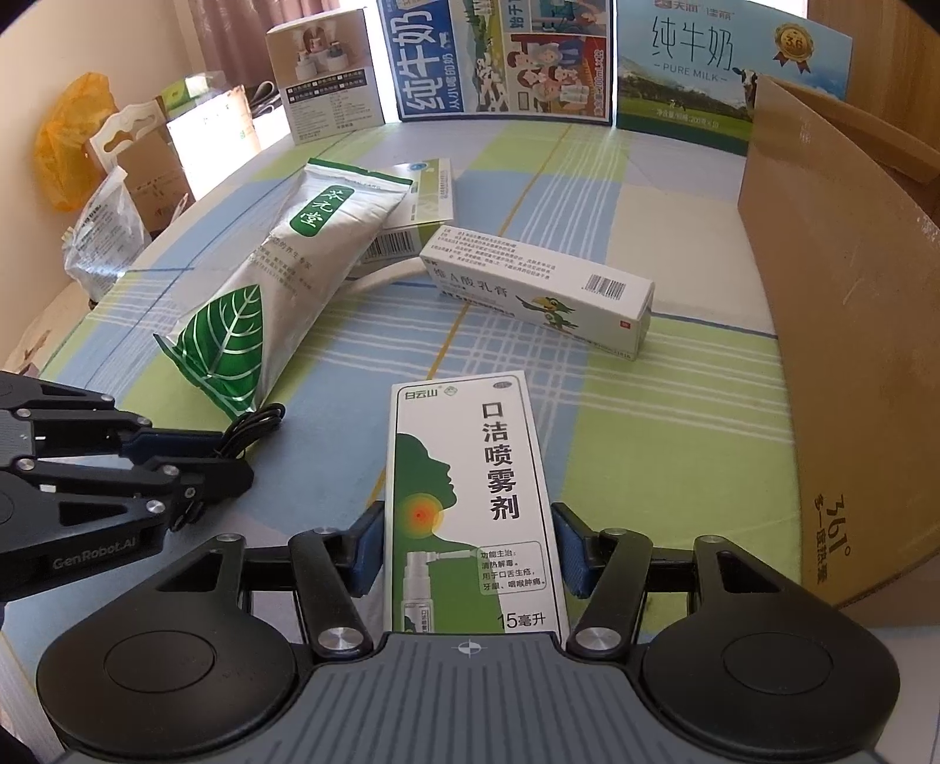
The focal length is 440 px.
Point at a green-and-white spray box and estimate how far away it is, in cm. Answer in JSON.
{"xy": [471, 553], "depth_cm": 11.8}
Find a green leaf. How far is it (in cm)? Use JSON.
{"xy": [217, 351], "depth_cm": 21.5}
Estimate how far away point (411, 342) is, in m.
0.24
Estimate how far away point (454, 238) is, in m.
0.23
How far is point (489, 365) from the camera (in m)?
0.22
